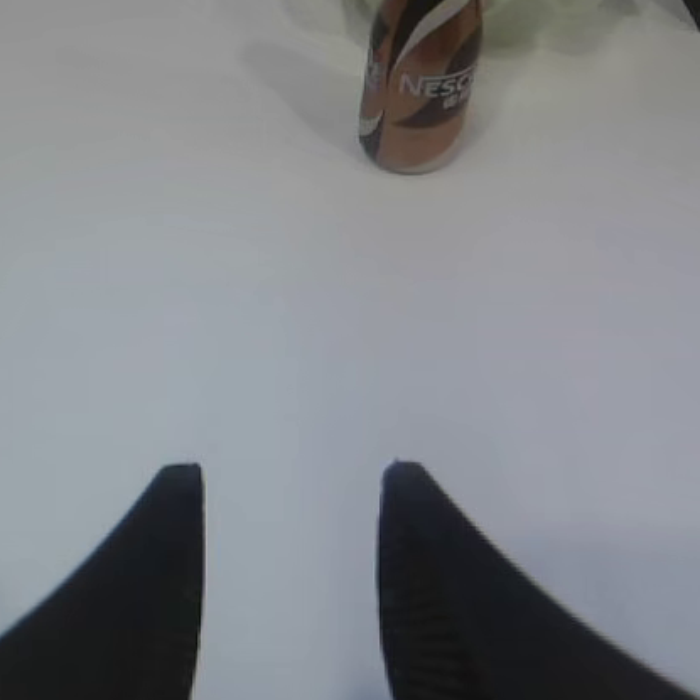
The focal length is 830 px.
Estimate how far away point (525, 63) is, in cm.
55.4
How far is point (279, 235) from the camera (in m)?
0.455
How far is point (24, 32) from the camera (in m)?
0.559
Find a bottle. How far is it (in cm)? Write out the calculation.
Pixel: (427, 29)
Edges: (370, 39), (478, 55)
Span in pixels = √((478 − 370)² + (55 − 39)²) = 109 px
Real span ≈ 5.9 cm
Depth = focal length × real span / span in pixels = 830 × 5.9 / 109 = 44.9 cm
